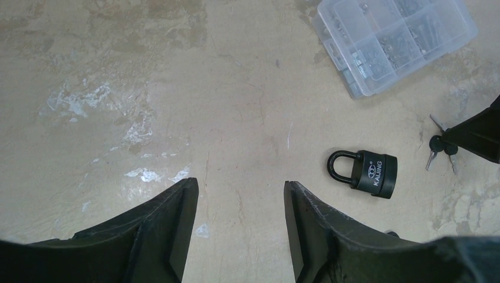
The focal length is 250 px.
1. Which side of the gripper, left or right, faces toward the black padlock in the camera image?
Right.
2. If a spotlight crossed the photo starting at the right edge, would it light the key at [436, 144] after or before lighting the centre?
Before.
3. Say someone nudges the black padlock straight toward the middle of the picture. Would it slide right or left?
Left.
